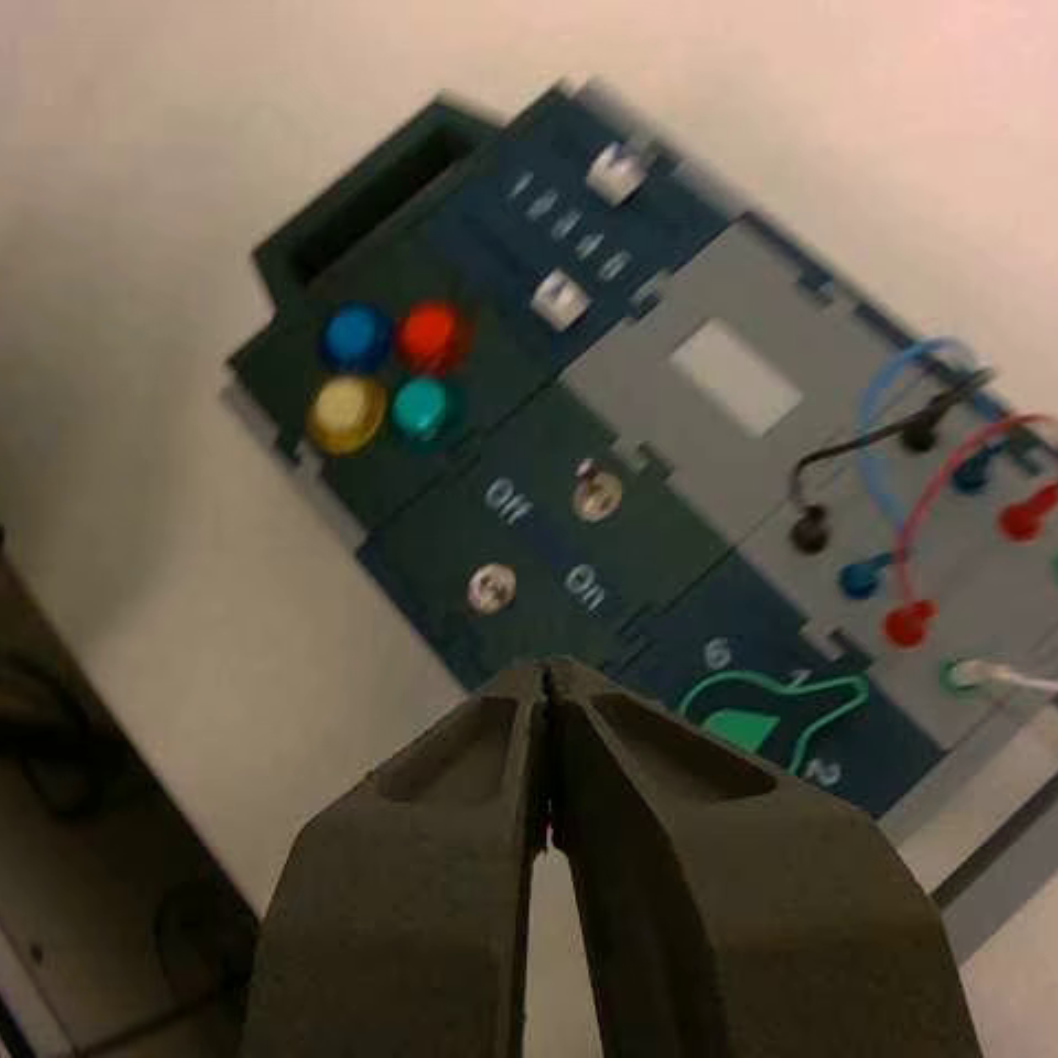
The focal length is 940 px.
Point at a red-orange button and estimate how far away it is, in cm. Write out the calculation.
Location: (430, 336)
Edge pixels: (432, 303), (432, 373)
Size in pixels = 373 − 303 = 70 px
Actual size ≈ 2.9 cm
Distance from the camera = focal length × actual size ÷ size in pixels = 940 × 2.9 ÷ 70 = 38.9 cm
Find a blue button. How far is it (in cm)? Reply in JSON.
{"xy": [358, 329], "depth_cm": 39.4}
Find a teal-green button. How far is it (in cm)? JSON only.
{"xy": [424, 402], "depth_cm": 37.7}
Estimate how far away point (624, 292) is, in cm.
38.7
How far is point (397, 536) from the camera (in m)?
0.373
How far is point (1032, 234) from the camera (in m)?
0.455
